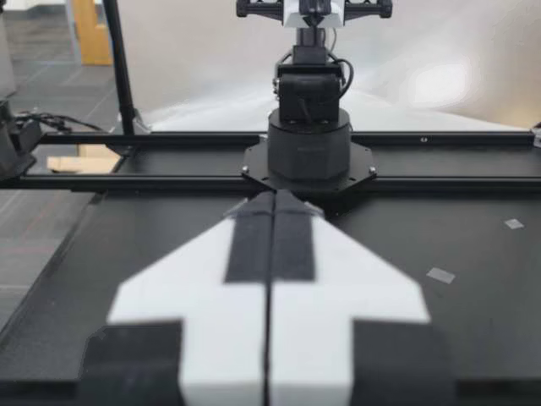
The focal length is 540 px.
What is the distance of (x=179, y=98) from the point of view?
3.454 ft

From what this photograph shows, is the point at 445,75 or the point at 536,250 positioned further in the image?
the point at 445,75

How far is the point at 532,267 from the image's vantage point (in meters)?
0.619

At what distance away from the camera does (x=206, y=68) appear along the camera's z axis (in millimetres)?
1026

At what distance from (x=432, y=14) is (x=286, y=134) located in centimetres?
47.6

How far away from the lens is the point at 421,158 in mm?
883

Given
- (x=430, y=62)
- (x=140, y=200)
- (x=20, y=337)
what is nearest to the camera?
(x=20, y=337)

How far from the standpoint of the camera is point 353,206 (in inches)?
29.66

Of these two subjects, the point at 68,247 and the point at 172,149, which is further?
the point at 172,149

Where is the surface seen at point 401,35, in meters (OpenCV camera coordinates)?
(0.256, -0.334, 1.028)

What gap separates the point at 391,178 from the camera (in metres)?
0.790

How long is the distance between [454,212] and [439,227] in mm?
50

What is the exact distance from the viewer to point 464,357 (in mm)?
500

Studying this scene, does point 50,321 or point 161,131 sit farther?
point 161,131

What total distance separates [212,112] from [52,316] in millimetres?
596

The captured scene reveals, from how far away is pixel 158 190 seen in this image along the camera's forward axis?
2.639 ft

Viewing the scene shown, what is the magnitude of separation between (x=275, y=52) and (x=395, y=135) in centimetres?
27.9

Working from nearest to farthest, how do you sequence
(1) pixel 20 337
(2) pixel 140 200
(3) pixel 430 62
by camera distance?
(1) pixel 20 337
(2) pixel 140 200
(3) pixel 430 62

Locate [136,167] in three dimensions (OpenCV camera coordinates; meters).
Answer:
(-0.215, -0.070, 0.880)

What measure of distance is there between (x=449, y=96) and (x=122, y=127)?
0.634m

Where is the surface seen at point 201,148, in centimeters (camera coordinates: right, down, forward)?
(-11.6, -10.9, 94.1)

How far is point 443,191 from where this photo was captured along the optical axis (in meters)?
0.781

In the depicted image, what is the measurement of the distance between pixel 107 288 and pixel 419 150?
56.9cm
